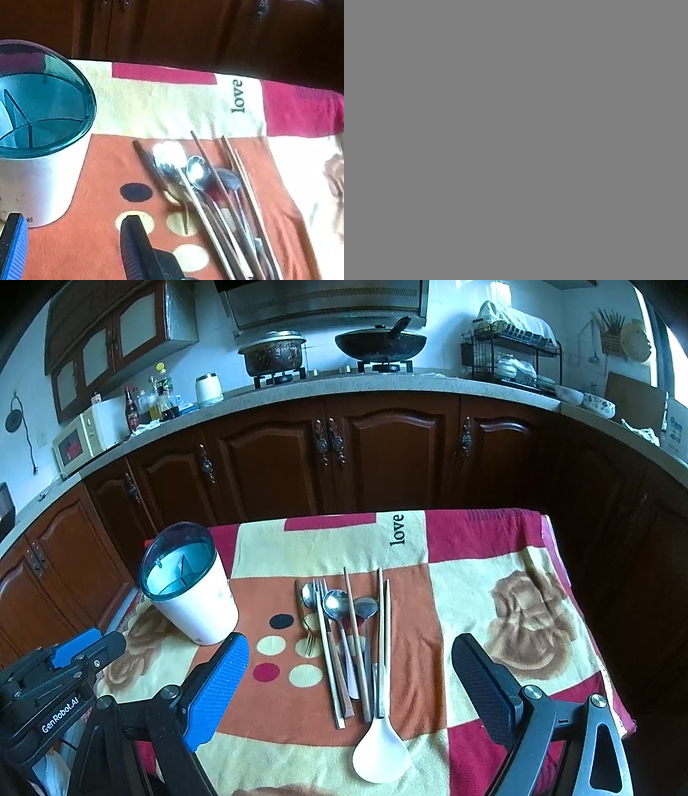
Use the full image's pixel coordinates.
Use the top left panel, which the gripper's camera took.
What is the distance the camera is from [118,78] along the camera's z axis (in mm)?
440

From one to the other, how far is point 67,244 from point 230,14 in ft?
2.541

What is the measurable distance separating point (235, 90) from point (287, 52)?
0.604 m

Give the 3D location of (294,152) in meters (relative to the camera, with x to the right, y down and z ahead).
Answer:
(0.200, 0.018, 0.497)

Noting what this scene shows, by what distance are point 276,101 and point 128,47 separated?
0.474 meters

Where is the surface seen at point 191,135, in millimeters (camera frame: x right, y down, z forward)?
(27, -7, 455)

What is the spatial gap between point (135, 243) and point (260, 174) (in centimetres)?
36.7

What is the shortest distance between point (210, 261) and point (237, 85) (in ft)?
0.927

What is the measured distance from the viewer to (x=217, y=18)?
2.818 ft

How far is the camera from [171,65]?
3.031ft

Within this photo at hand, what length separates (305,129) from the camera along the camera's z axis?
534mm

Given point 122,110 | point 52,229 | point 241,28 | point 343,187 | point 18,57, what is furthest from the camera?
point 241,28

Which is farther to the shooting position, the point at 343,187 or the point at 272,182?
the point at 343,187

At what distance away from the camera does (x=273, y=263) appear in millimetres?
318

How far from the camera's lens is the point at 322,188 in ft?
1.496

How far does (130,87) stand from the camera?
442 millimetres

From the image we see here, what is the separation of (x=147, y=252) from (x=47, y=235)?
0.742 feet

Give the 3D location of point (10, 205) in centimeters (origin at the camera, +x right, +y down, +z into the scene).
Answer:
(-13.7, 5.7, 25.2)

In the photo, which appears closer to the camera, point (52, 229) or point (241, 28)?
point (52, 229)

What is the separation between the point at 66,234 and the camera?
29.3 cm

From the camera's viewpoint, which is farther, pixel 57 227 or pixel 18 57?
pixel 57 227

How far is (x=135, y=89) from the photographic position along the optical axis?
17.48 inches

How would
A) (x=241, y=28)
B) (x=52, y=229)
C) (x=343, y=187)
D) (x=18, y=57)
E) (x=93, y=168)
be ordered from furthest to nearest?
(x=241, y=28), (x=343, y=187), (x=93, y=168), (x=52, y=229), (x=18, y=57)
